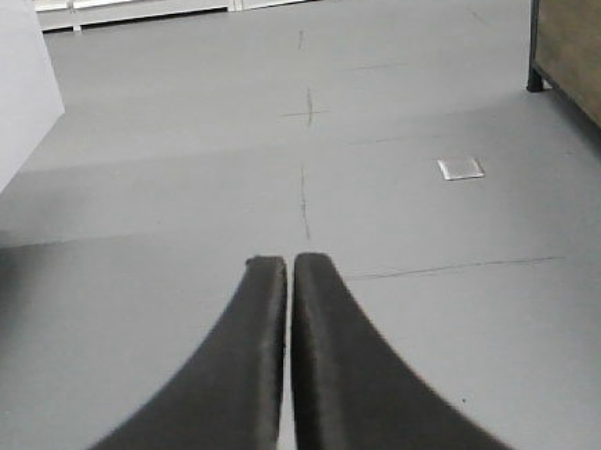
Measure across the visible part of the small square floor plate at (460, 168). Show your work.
Physical span ≈ 11.9 cm
Edges: (440, 170), (482, 167)
Span in the image = √((482 - 440)² + (170 - 167)²) = 42 px
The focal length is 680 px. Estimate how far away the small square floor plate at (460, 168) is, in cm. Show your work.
Depth = focal length · physical span / span in the image = 680 · 11.9 / 42 = 192.7 cm
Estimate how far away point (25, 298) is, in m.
1.711
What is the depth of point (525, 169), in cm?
196.9
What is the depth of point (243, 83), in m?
2.875
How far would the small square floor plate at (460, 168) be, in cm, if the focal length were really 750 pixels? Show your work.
Depth = focal length · physical span / span in the image = 750 · 11.9 / 42 = 212.5 cm
